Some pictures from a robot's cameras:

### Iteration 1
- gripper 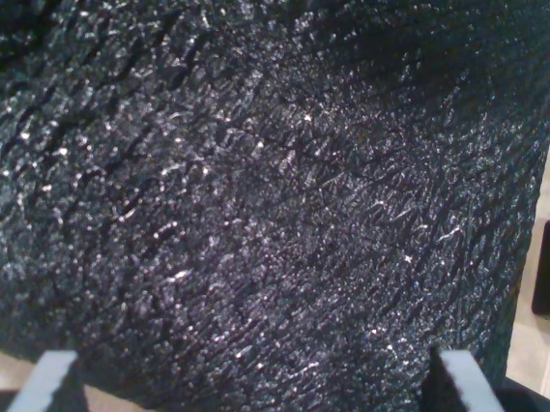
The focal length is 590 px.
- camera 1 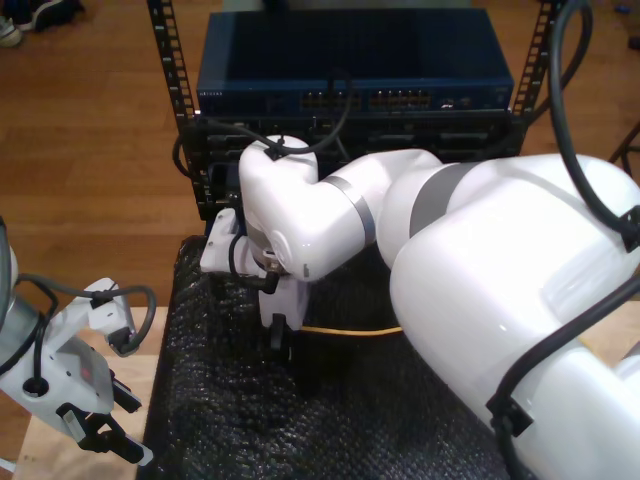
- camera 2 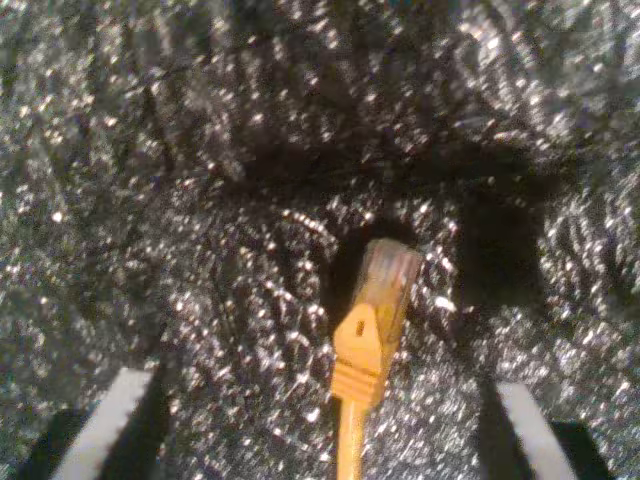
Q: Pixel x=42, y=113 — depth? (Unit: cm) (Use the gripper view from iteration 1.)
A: About 19.7 centimeters.

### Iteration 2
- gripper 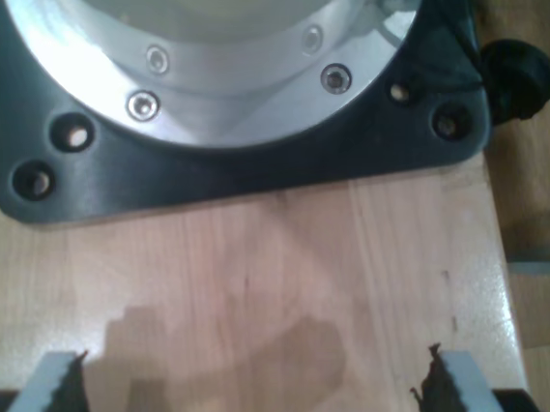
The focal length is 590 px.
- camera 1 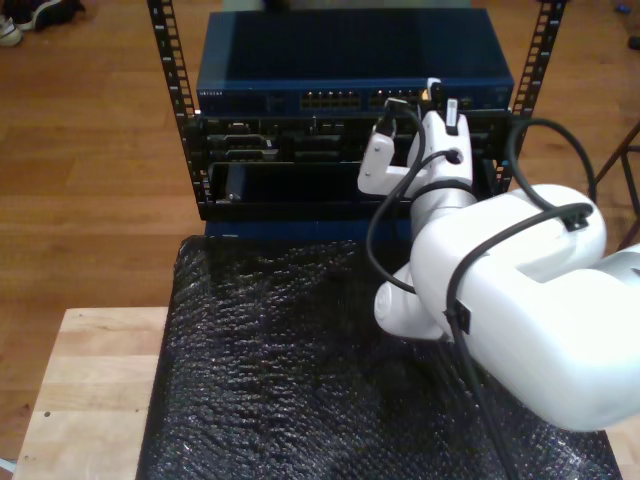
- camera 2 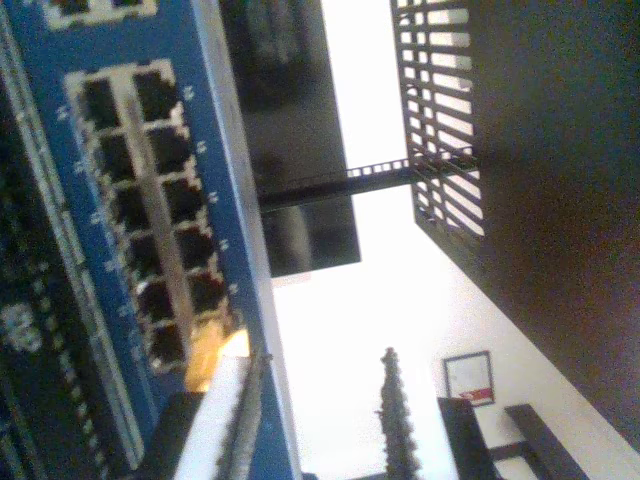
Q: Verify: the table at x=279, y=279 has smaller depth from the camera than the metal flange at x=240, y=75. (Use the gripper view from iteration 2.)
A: No.
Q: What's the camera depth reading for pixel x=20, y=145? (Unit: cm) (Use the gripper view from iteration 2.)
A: About 17.0 centimeters.
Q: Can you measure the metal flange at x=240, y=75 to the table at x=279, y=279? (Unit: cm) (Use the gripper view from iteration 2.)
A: About 7.6 centimeters.
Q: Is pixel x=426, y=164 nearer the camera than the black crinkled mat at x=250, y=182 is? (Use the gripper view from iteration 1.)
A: No.
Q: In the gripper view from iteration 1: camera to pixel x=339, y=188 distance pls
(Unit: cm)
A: About 24.5 centimeters.
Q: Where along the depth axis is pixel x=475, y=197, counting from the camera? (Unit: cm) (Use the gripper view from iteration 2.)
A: About 18.1 centimeters.
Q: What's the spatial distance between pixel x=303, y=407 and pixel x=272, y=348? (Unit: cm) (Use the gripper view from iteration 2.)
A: About 1.9 centimeters.
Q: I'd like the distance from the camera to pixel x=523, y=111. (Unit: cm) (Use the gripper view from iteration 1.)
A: About 31.1 centimeters.
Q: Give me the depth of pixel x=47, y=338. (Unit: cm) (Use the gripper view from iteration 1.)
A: About 19.0 centimeters.
